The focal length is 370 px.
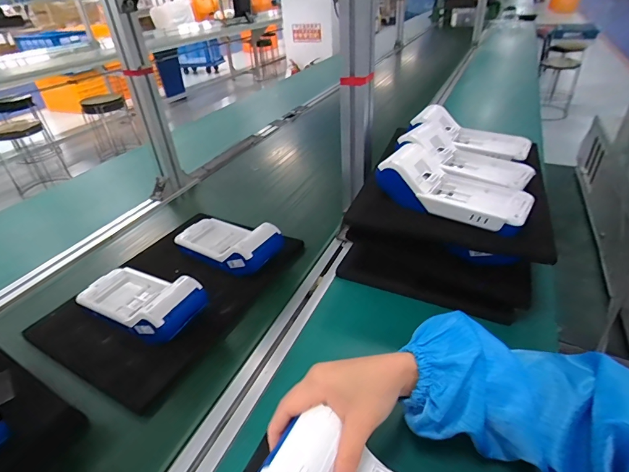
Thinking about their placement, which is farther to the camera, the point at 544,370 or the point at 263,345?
the point at 263,345

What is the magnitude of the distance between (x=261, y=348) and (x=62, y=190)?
254.2cm

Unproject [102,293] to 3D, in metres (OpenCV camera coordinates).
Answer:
(-0.307, 0.083, 0.533)

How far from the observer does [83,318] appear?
52.1 cm

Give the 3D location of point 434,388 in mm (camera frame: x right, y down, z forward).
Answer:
(101, 129, 311)

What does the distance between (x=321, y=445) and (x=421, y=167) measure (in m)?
0.37

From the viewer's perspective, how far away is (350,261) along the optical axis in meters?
0.54

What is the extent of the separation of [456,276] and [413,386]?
0.20 meters

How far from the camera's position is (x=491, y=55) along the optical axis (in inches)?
93.14

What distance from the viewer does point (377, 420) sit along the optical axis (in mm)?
297

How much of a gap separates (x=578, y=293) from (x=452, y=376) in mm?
417

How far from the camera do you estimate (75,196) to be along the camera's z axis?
97.05 inches

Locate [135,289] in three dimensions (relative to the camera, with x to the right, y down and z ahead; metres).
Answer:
(-0.264, 0.079, 0.541)

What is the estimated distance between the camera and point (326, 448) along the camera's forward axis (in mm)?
277

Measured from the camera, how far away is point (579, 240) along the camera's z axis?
67.7cm

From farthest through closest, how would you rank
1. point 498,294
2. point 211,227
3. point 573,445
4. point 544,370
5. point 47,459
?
point 211,227 > point 498,294 > point 47,459 > point 544,370 > point 573,445

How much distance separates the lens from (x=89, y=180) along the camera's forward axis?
2.47 metres

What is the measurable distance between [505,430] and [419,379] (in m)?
0.08

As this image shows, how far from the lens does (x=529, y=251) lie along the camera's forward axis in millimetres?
421

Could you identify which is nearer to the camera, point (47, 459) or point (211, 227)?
point (47, 459)

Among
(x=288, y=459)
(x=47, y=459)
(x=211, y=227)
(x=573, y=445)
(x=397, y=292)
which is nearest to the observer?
(x=288, y=459)

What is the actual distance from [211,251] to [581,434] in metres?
0.50

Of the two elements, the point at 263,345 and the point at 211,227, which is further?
the point at 211,227
